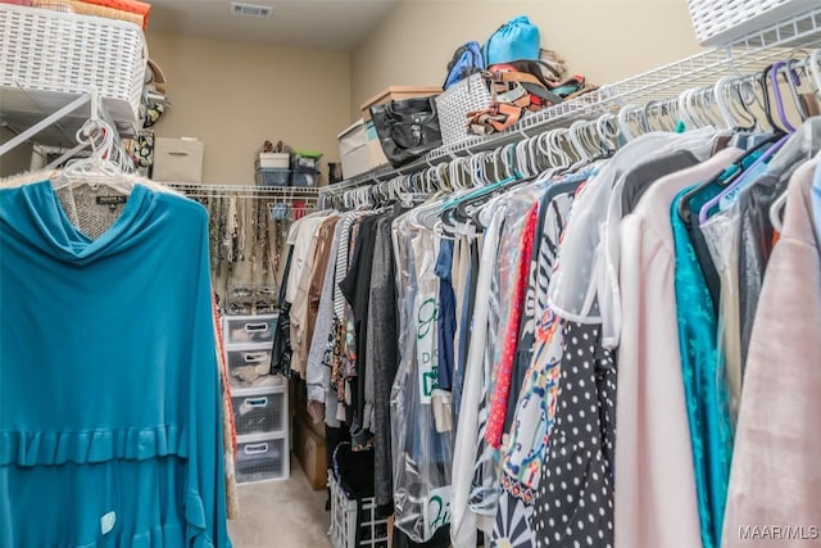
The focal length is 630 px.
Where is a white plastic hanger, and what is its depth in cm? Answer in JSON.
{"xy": [95, 162], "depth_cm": 152.7}
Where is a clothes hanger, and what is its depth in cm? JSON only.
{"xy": [765, 154], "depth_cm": 109.4}
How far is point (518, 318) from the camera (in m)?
1.40
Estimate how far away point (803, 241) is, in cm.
92.7
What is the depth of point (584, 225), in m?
1.19
